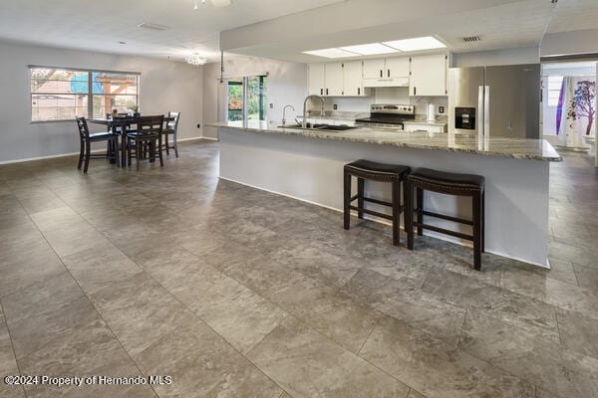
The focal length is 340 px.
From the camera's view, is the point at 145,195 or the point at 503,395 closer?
the point at 503,395

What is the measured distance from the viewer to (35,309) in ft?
6.70

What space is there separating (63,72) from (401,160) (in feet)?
26.5

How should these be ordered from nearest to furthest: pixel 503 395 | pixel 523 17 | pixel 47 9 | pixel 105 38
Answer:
pixel 503 395, pixel 523 17, pixel 47 9, pixel 105 38

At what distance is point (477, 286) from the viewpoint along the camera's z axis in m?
2.33

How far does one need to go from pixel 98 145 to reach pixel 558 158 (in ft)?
30.6

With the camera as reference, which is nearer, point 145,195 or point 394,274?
point 394,274

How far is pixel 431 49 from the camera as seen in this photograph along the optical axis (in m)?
4.88

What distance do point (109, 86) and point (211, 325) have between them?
8658mm

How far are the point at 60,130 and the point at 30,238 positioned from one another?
5.81 meters

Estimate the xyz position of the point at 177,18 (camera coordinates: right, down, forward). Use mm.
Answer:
(-1687, -2520, 4781)

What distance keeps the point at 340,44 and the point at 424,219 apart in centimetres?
262

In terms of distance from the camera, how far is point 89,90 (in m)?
8.19

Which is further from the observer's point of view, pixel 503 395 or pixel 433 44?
pixel 433 44

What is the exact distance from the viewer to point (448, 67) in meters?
5.11

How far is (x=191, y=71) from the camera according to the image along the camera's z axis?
33.8 ft

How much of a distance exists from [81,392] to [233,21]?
465 cm

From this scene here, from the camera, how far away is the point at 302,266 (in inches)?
103

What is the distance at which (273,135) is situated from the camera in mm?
4605

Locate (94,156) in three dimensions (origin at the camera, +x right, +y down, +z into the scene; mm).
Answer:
(-3973, -822, 6656)

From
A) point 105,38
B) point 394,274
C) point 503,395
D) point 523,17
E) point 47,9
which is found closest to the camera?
point 503,395

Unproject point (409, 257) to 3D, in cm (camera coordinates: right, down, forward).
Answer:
(89, 47, 278)

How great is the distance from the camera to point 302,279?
2.42 metres
